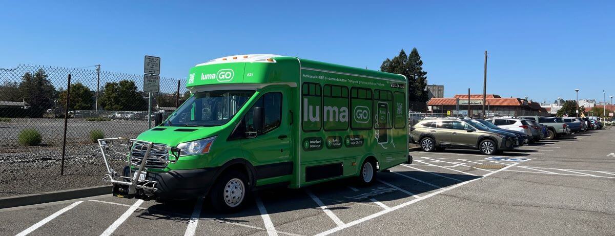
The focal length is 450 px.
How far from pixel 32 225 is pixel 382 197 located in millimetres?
5669

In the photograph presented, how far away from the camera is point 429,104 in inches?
2817

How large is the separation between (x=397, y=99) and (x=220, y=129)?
528cm

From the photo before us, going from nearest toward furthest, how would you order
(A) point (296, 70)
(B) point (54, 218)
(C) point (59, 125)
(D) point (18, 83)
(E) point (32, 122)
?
(B) point (54, 218) → (A) point (296, 70) → (D) point (18, 83) → (E) point (32, 122) → (C) point (59, 125)

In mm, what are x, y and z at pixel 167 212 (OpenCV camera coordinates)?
(-2165, 1470, 6910)

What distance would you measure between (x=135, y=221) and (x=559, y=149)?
21.6 meters

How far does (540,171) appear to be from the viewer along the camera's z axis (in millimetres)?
12688

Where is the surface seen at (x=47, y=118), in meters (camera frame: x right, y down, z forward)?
(-7.38, 0.01, 12.68)

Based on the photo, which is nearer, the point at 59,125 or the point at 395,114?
the point at 395,114

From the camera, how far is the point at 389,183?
1023 cm

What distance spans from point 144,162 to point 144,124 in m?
14.1

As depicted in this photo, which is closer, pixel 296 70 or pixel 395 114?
pixel 296 70

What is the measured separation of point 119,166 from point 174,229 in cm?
523

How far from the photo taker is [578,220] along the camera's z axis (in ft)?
21.7

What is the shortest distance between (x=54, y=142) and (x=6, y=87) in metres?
5.63

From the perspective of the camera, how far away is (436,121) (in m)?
20.1

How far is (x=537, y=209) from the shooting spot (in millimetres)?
7379

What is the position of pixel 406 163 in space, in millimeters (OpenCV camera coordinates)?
(2437, 1108, 10953)

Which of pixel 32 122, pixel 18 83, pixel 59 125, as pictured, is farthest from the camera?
pixel 59 125

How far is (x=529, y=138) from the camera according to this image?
2470 centimetres

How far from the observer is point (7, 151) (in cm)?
1170

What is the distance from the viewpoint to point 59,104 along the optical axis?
12914mm

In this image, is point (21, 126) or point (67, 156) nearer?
point (67, 156)
